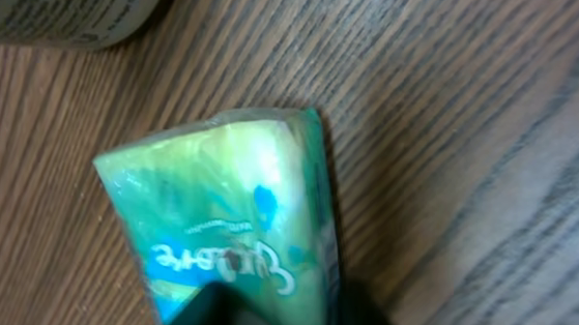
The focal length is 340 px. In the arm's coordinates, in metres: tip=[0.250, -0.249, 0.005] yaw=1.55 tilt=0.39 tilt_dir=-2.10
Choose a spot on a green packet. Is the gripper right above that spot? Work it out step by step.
Green packet: at (216, 186)
Going straight down, the gripper lands at: (268, 302)
Gap right in the picture ≈ -0.008 m
Gap up in the picture ≈ 0.037 m
Picture right, in the arm's axes = (cos(yaw), sin(yaw)) = (cos(1.55), sin(1.55)) = (0.021, 1.000)
Picture up, in the arm's axes = (-sin(yaw), cos(yaw)) = (-1.000, 0.021)
Move = gap right × picture right + gap up × picture up = -0.008 × (0.021, 1.000) + 0.037 × (-1.000, 0.021) = (-0.037, -0.007) m
New position = tip + move = (0.250, -0.249) + (-0.037, -0.007) = (0.213, -0.256) m
Distance to move = √((-0.037)² + (-0.007)²) = 0.038 m
Lined up (within 0.02 m)? 0.038 ≥ 0.02, so no
